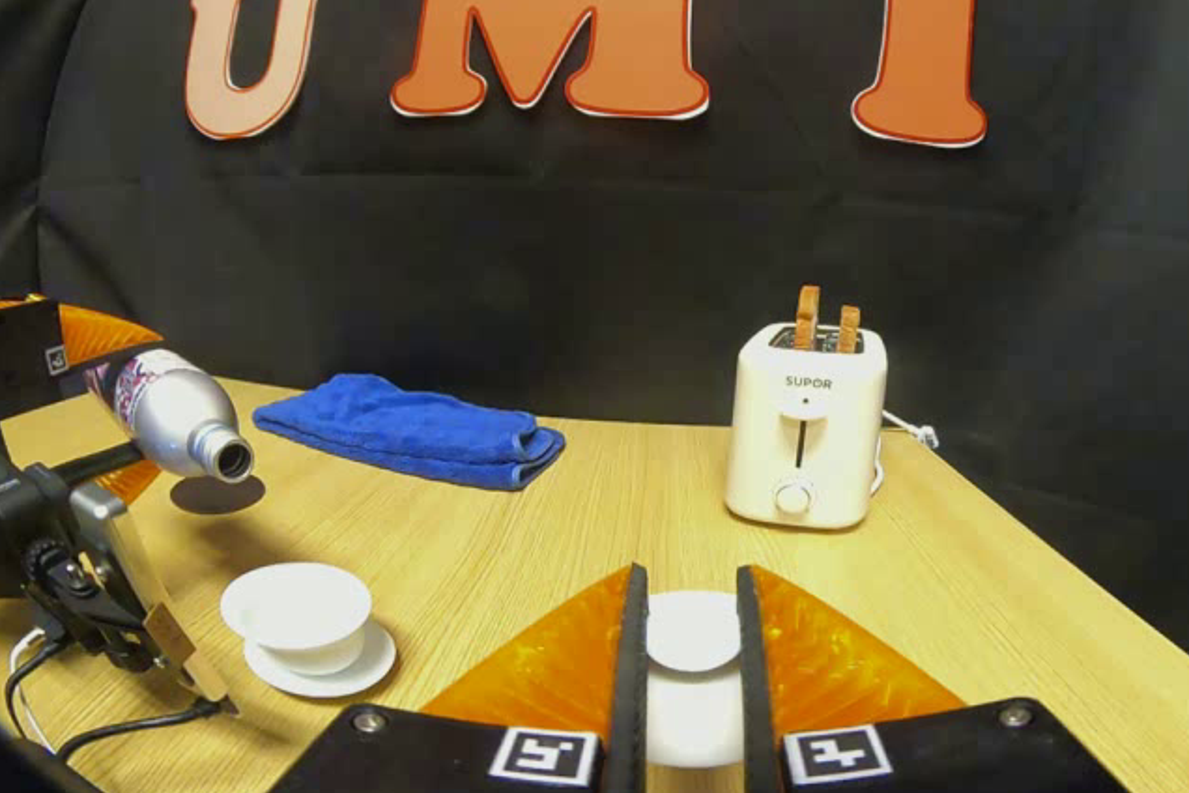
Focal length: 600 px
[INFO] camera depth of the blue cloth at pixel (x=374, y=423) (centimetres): 59.9
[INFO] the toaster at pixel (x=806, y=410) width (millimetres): 119
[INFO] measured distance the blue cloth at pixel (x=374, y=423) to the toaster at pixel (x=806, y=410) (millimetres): 472
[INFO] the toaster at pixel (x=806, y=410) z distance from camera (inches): 17.2
